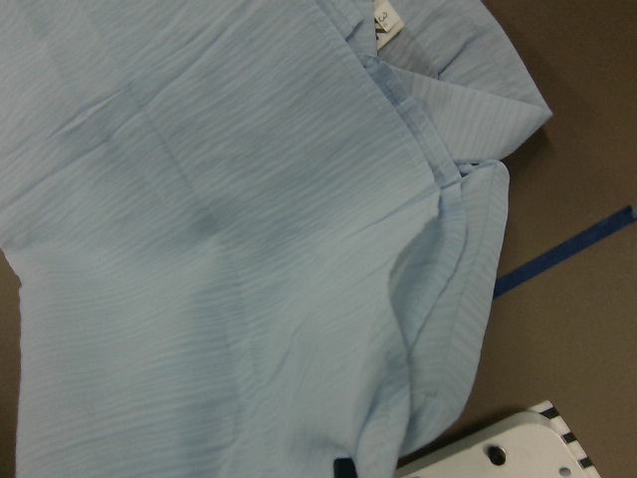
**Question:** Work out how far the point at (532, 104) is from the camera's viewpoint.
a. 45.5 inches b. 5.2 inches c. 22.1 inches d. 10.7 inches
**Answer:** d

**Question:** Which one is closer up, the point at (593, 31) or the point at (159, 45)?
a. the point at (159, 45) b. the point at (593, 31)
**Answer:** b

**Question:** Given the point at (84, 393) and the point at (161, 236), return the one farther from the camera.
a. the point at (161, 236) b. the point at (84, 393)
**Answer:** a

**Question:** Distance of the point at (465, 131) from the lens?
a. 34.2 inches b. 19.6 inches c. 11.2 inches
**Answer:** c

